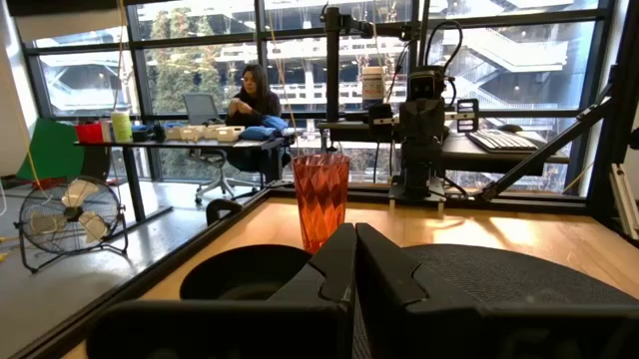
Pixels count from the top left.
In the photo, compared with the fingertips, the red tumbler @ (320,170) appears higher.
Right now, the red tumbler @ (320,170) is 15 inches from the gripper tips.
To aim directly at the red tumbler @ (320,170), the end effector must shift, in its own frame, down.
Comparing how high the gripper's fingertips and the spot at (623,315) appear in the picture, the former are higher.
